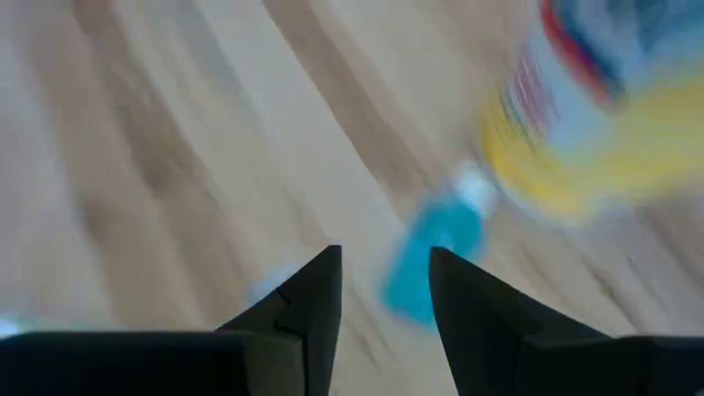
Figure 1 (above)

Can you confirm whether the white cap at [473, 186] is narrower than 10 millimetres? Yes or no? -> no
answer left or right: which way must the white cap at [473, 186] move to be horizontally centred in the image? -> left
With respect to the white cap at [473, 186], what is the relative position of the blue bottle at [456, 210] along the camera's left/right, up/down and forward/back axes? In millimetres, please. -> 12 millimetres to the left; 15 millimetres down; 4 millimetres back
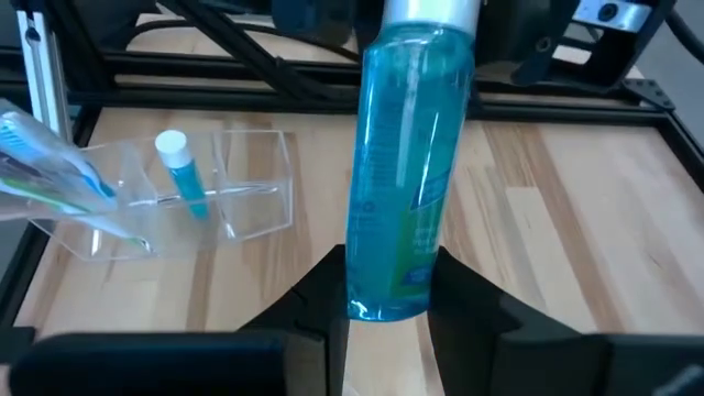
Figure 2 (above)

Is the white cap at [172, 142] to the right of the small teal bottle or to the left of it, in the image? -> left
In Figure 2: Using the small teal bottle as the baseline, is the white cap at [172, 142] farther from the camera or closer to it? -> farther
